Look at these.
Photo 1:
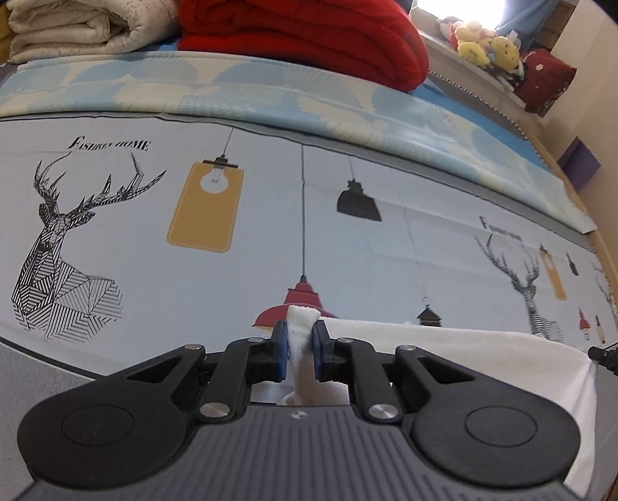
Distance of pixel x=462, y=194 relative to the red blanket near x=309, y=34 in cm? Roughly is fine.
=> Roughly 44 cm.
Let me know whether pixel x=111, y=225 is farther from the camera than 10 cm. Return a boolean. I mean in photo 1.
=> True
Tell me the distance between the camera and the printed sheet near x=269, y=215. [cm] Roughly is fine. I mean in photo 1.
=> Roughly 28 cm.
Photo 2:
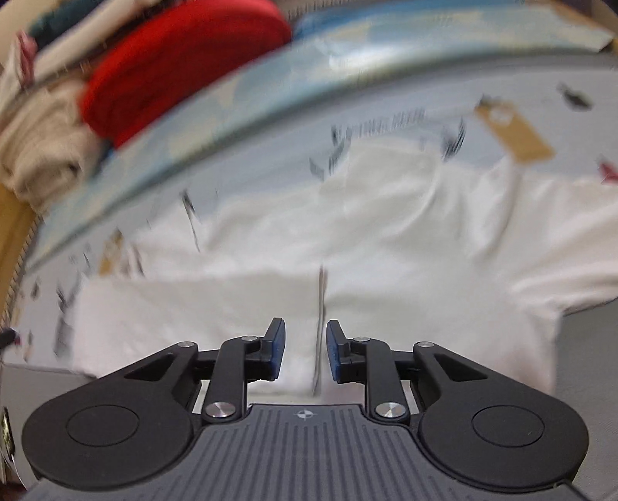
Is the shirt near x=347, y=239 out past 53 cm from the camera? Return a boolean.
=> False
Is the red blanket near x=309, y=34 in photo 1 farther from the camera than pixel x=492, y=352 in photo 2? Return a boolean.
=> True
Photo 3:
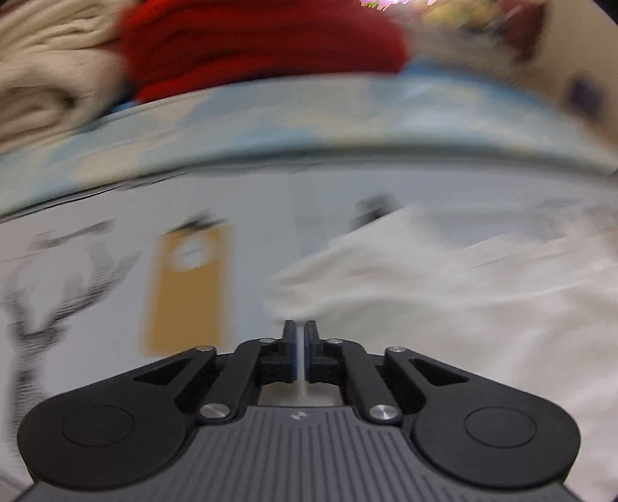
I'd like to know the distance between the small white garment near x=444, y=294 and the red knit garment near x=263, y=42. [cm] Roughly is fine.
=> Roughly 49 cm.
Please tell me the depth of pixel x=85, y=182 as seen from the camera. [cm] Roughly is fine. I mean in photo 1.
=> Roughly 24 cm.
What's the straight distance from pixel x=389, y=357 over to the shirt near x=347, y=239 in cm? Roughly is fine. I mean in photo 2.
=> Roughly 18 cm.
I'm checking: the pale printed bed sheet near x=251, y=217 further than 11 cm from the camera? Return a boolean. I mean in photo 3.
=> True
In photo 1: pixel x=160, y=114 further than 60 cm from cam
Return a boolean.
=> False
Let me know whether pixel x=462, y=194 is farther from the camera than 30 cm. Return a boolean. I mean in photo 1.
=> True
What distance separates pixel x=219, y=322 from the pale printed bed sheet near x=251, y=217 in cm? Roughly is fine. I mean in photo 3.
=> Roughly 10 cm.
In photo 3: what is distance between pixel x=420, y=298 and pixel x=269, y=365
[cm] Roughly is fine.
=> Roughly 11 cm.
